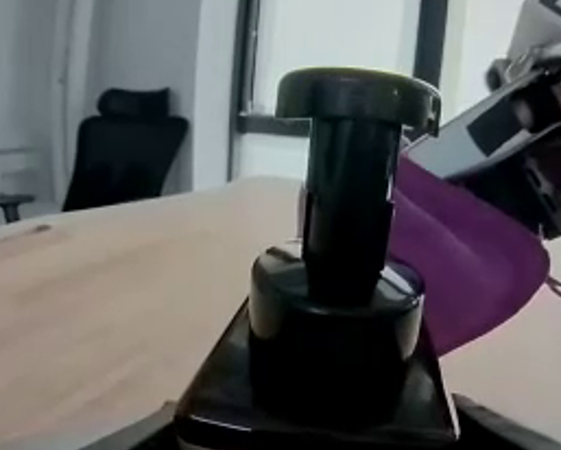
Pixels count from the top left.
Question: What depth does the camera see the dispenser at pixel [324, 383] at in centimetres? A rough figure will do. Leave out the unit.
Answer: 9

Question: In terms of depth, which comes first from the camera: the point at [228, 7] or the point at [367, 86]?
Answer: point at [367, 86]

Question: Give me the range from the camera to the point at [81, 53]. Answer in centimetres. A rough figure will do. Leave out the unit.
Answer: 141

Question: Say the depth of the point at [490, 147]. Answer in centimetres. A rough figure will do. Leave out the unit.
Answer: 14

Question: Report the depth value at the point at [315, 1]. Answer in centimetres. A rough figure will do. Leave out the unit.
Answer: 135

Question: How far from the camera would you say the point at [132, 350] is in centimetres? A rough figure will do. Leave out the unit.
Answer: 18

